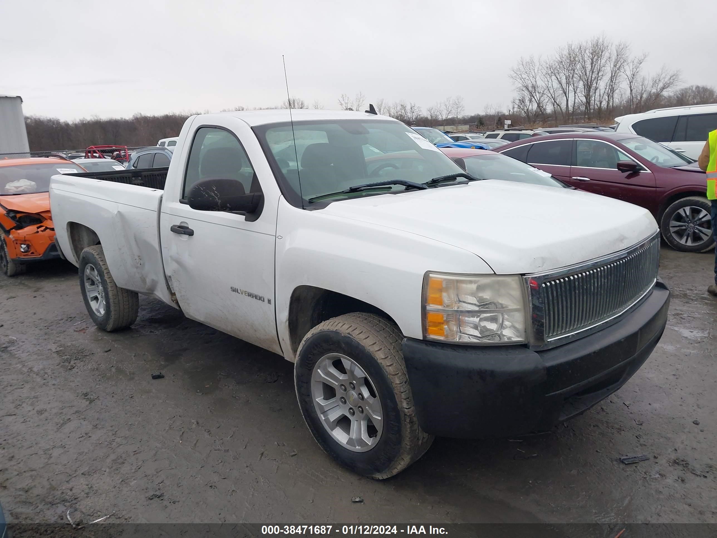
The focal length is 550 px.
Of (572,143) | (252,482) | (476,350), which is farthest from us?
(572,143)

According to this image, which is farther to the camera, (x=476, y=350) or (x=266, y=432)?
(x=266, y=432)

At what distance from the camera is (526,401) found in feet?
7.72

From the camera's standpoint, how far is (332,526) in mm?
2586

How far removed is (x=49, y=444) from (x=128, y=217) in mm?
1793

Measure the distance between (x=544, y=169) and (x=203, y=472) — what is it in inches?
304

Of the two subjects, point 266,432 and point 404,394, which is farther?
point 266,432

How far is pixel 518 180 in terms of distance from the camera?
22.8 feet

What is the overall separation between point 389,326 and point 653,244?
1.76 m

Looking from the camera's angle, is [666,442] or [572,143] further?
[572,143]

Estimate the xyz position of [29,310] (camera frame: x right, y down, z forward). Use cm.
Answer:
(-370, 47, 615)

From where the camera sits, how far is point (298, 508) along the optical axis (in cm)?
270

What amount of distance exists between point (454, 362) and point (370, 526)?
0.92 m

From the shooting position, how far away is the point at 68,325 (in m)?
5.57

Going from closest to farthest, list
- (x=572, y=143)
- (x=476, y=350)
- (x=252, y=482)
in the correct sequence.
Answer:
(x=476, y=350) < (x=252, y=482) < (x=572, y=143)

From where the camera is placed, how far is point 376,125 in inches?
162

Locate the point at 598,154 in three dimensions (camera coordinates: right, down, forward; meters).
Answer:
(3.78, -1.80, 8.59)

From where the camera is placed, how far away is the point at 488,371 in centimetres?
231

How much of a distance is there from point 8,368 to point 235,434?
8.00 feet

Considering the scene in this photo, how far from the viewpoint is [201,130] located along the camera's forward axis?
3.93 metres

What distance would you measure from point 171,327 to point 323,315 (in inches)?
109

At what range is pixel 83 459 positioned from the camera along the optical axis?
10.5 feet

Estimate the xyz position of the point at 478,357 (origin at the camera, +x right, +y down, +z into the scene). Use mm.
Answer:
(512, 380, 2342)
